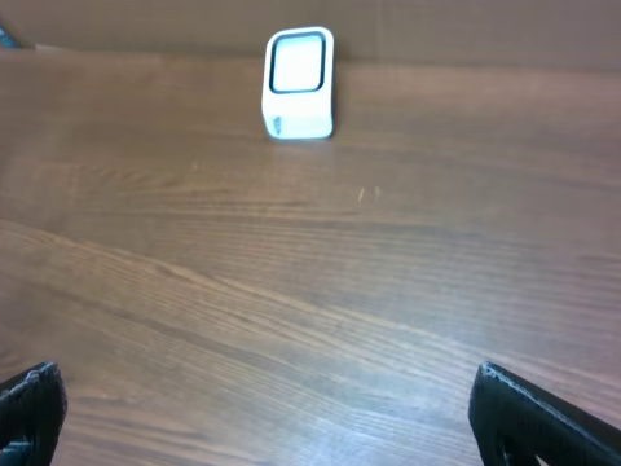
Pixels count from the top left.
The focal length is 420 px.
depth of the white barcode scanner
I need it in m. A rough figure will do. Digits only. 0.53
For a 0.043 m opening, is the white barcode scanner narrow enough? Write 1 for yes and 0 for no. 0
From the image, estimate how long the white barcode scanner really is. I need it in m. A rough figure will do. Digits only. 0.14
